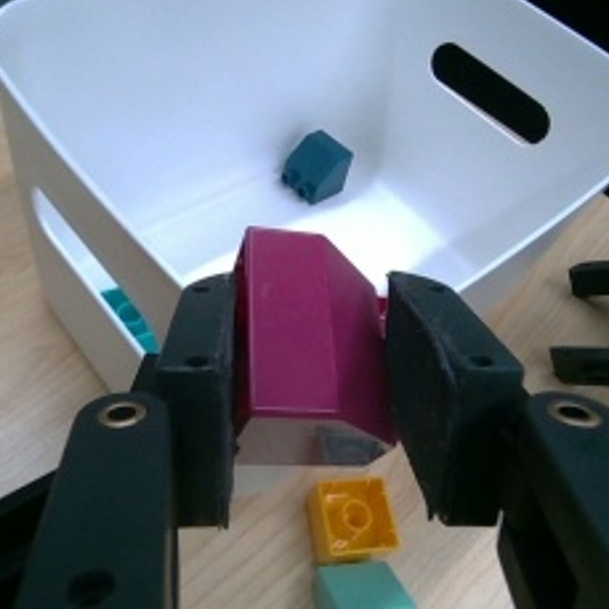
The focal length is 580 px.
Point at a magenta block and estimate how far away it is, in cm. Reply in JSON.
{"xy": [312, 394], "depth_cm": 8.6}
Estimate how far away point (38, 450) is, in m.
0.260
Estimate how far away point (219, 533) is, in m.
0.254
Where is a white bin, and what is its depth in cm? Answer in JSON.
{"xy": [174, 70], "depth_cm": 28.1}
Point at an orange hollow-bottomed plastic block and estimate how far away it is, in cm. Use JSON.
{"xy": [347, 506], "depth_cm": 25.2}
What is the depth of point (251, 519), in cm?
26.0
